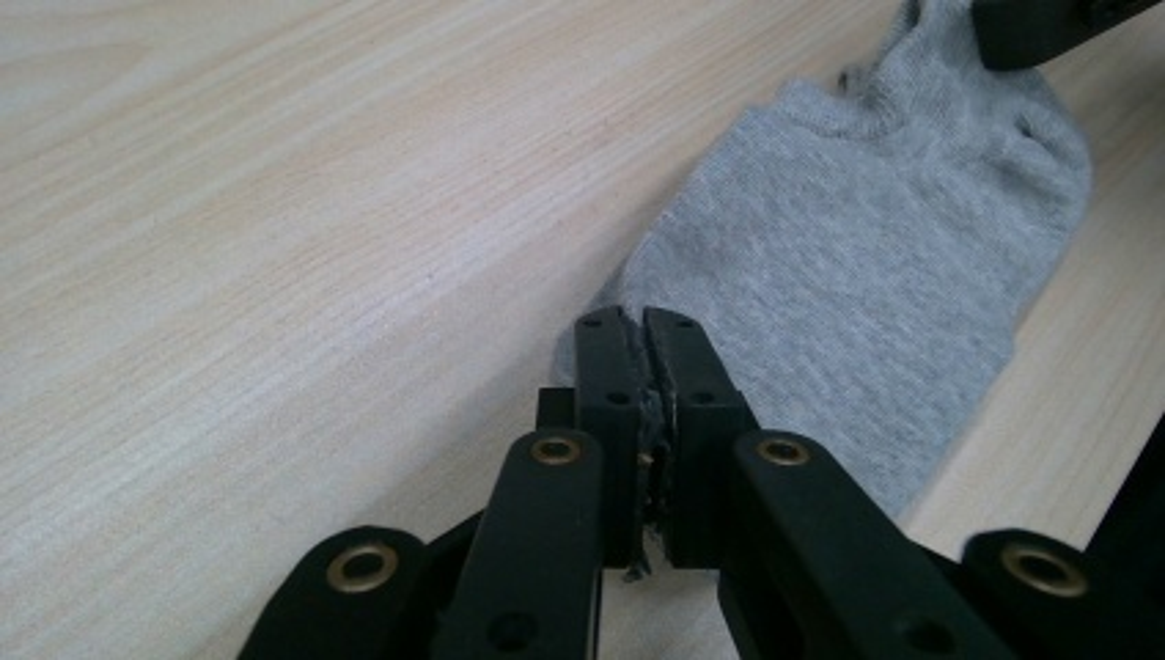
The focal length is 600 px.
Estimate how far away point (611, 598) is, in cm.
11.2
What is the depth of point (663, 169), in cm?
15.8
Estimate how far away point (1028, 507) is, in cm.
13.2
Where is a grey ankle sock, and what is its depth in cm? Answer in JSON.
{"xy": [855, 240], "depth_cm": 13.4}
